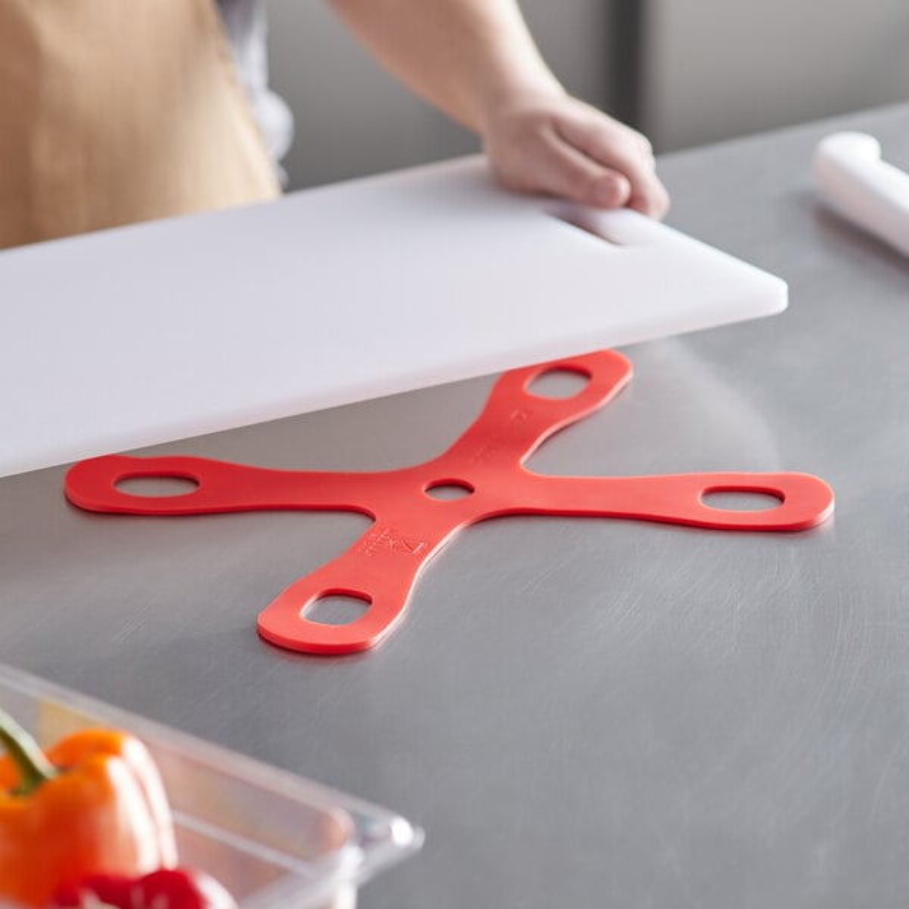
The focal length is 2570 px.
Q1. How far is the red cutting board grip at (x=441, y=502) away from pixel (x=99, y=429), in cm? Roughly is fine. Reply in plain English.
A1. approx 13 centimeters

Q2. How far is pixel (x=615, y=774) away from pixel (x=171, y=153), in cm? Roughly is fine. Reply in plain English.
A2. approx 60 centimeters

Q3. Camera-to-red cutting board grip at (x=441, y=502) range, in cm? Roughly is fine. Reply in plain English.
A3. It's 100 centimeters away.

